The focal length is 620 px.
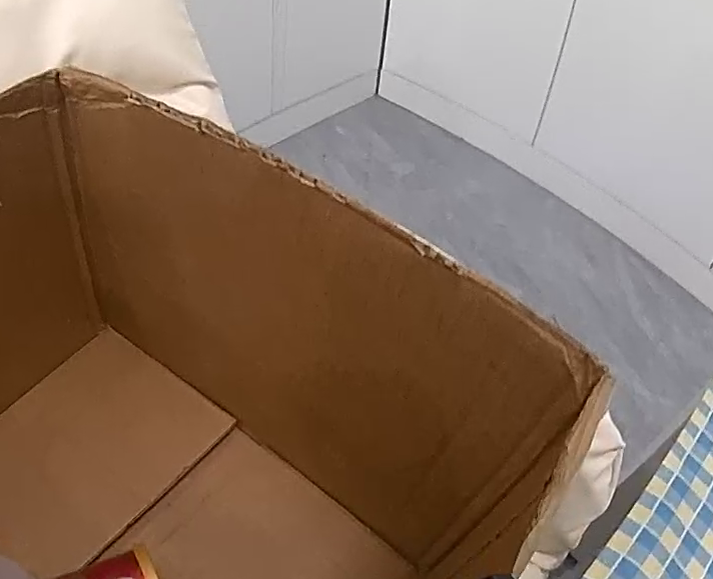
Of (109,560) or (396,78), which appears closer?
(109,560)

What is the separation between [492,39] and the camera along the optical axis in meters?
1.245

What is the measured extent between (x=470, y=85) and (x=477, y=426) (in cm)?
124.3

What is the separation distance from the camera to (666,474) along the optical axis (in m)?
0.376

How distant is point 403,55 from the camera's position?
4.683 feet

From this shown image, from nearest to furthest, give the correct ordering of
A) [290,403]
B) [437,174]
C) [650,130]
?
1. [290,403]
2. [650,130]
3. [437,174]

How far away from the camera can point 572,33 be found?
111.6 cm

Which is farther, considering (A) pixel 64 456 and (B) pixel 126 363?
(B) pixel 126 363

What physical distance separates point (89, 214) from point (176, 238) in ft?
0.256

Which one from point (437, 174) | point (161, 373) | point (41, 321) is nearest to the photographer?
point (41, 321)

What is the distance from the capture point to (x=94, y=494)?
1.113ft

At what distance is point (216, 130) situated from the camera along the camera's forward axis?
251mm

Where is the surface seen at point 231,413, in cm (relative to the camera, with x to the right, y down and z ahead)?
(-7.9, 7.9, 38.5)

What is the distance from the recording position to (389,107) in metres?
1.507

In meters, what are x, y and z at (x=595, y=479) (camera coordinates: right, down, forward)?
(0.143, 0.102, 0.329)

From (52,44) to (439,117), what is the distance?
47.42 inches

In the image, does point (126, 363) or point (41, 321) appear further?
point (126, 363)

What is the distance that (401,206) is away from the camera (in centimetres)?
123.9

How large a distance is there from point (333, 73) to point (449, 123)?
0.973 feet

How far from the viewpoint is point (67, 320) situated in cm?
38.9

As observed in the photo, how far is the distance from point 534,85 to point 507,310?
46.37 inches

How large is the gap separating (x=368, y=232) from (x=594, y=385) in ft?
0.322

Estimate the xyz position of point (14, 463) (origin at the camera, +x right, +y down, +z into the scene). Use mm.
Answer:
(-219, 108, 344)
